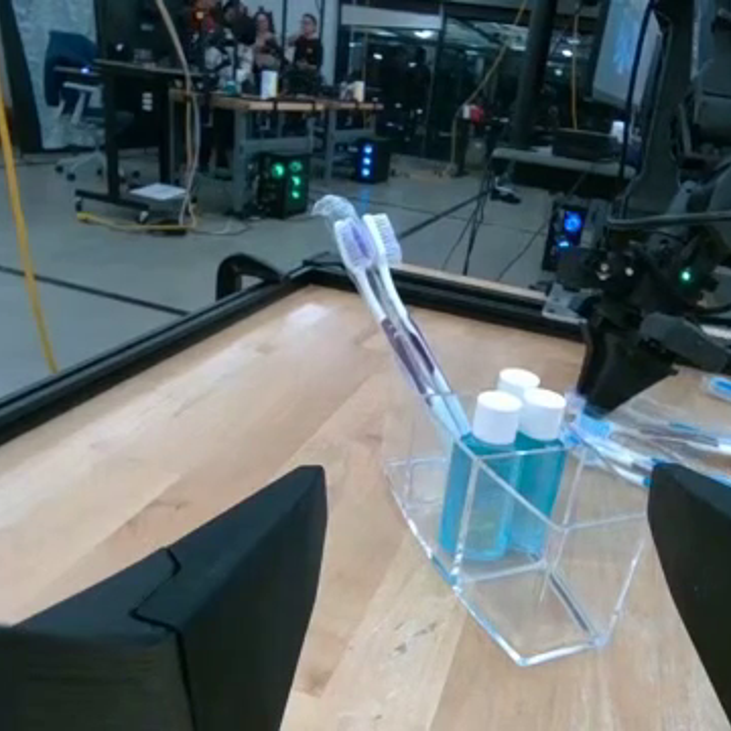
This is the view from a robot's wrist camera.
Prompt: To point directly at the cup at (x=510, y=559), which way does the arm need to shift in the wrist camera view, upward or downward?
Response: down

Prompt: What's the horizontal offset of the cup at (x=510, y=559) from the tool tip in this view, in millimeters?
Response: right: 36 millimetres

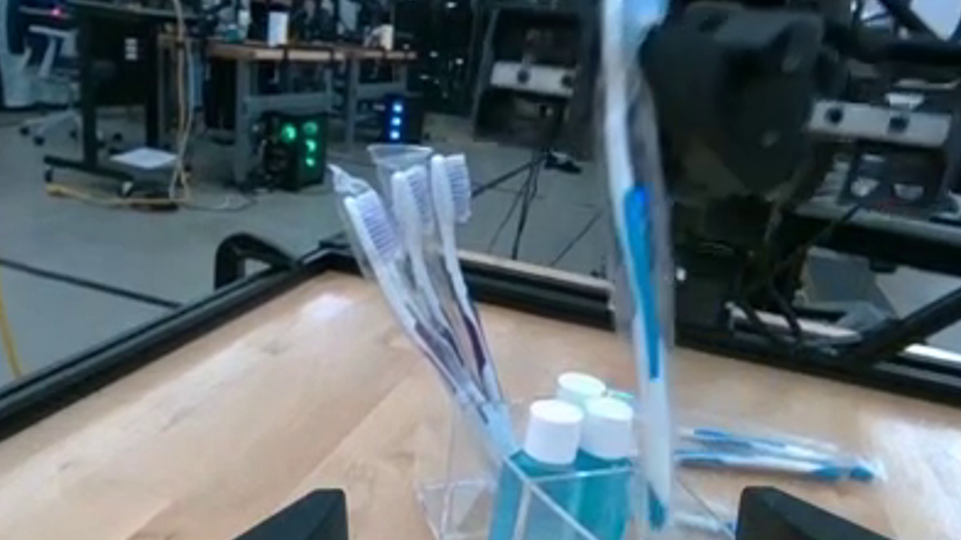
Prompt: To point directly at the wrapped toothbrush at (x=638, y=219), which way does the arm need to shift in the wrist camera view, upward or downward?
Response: up

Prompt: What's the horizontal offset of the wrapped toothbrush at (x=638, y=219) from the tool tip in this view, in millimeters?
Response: right: 41 millimetres

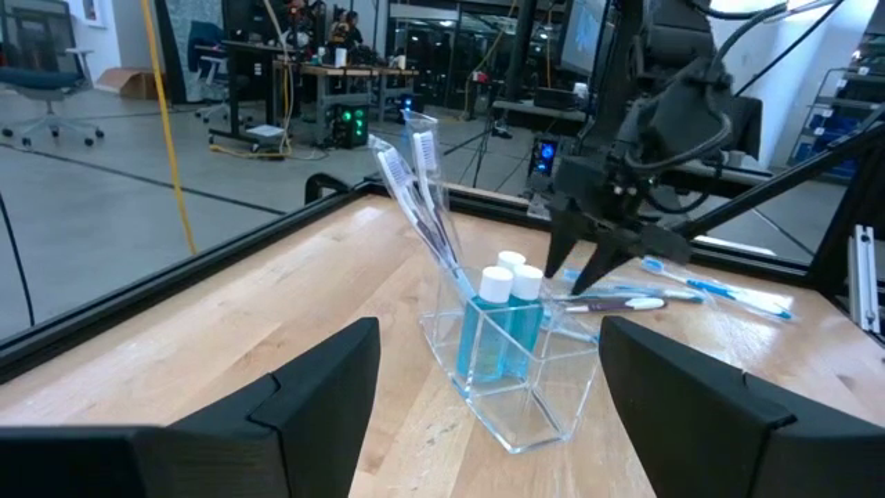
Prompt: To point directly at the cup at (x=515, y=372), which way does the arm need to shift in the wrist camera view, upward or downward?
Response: down

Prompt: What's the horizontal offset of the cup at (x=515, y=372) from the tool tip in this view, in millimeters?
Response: right: 45 millimetres

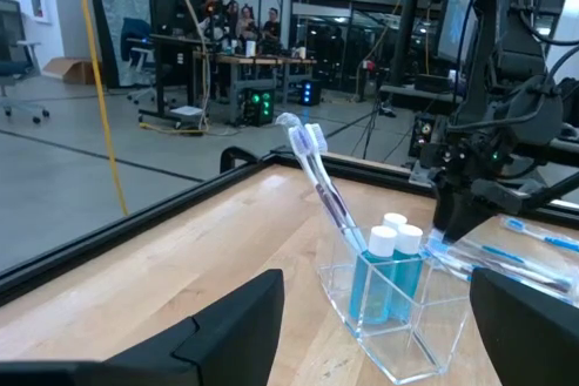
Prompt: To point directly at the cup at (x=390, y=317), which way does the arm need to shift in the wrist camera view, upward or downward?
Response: down

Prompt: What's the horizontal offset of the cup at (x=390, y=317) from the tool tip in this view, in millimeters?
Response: right: 36 millimetres

